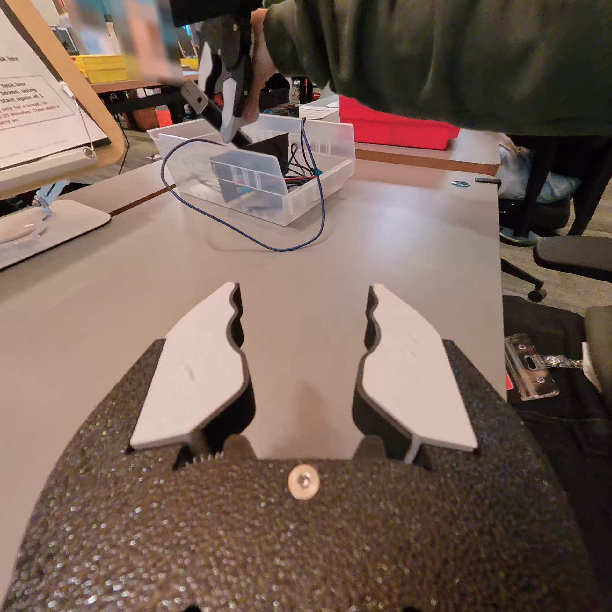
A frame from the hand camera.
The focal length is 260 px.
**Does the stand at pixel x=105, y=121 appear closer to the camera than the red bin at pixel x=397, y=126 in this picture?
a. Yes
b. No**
a

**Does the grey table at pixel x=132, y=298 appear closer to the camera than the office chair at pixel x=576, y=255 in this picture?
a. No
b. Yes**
b

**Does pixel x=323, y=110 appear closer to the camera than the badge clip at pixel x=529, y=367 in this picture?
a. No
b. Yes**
a

